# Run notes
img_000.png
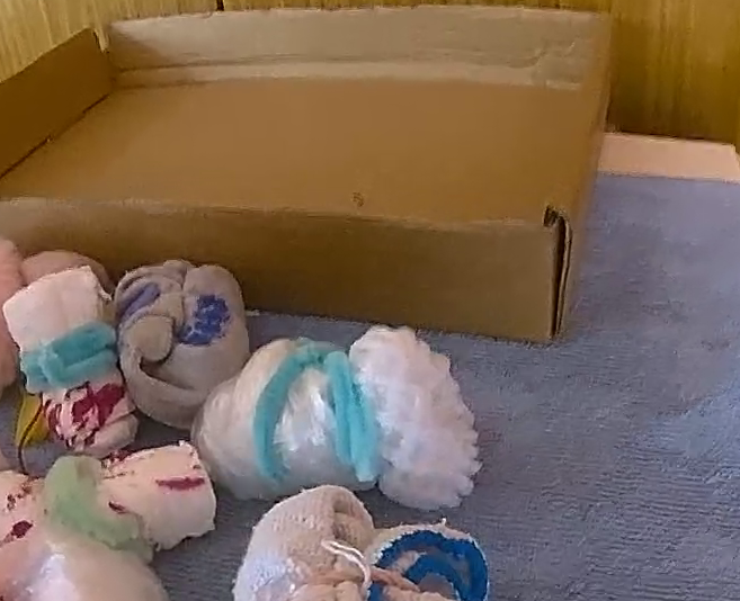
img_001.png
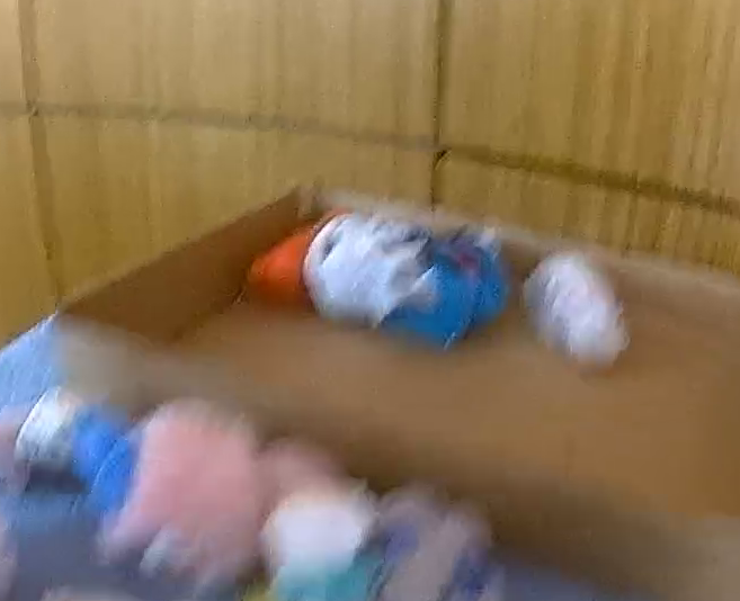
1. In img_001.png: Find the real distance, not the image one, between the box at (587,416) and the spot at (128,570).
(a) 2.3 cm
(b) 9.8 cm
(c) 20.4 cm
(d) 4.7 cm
c
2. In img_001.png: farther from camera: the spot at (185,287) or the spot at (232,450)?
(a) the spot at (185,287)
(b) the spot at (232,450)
a
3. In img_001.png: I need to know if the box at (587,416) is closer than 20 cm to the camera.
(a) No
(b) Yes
a
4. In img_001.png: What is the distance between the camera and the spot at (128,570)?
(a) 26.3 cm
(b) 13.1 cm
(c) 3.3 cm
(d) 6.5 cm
a
